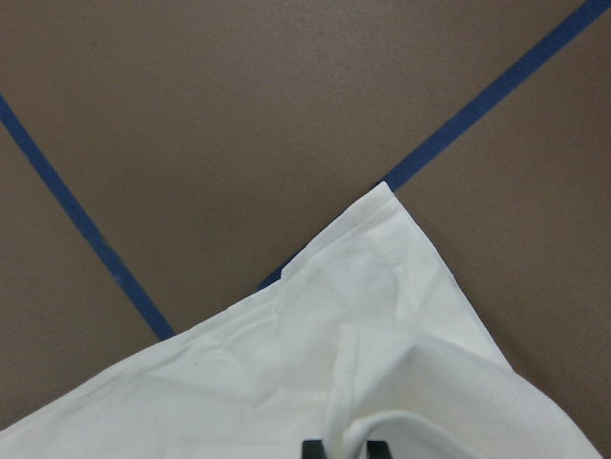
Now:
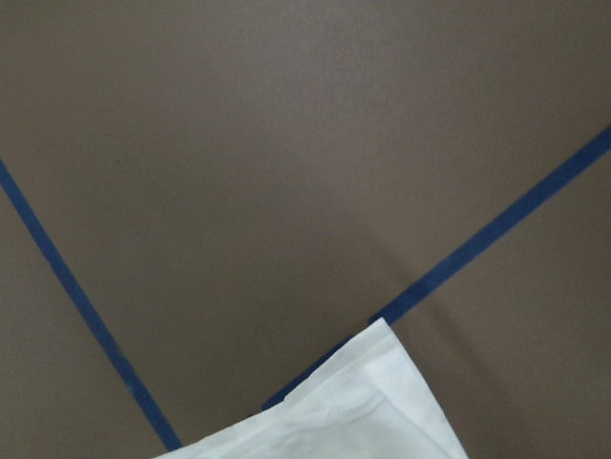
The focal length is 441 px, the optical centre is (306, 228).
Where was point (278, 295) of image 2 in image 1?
[270, 166]
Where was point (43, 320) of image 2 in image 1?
[23, 217]
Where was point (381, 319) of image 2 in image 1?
[383, 183]
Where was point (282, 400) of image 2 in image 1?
[278, 276]
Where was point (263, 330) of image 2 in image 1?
[256, 204]
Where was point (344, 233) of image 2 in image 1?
[339, 94]
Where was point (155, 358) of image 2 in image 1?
[141, 244]
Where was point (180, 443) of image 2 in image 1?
[172, 329]
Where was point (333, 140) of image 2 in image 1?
out of view
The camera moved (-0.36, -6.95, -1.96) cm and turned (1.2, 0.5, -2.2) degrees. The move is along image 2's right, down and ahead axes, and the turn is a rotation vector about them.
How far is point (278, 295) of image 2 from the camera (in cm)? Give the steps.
In image 1: (270, 166)
Lens distortion: small
With the camera's turn undone = (270, 166) rotated by (-1.2, -0.5, 2.2) degrees = (268, 174)
Disparity in y = 174 - 295 = -121 px
Pixels from centre = 174 - 228 = -54 px
Depth = (focal length * move down - pixels from centre * move ahead) / disparity = (441 * (-6.95) - (-54) * (-1.96)) / (-121) = (-3064.95 - 105.84) / (-121) = -3170.79 / (-121) = 26.2 cm
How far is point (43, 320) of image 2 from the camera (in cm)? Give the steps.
In image 1: (23, 217)
Lens distortion: small
With the camera's turn undone = (23, 217) rotated by (-1.2, -0.5, 2.2) degrees = (18, 215)
Disparity in y = 215 - 320 = -105 px
Pixels from centre = 215 - 228 = -13 px
Depth = (focal length * move down - pixels from centre * move ahead) / disparity = (441 * (-6.95) - (-13) * (-1.96)) / (-105) = (-3064.95 - 25.48) / (-105) = -3090.43 / (-105) = 29.4 cm
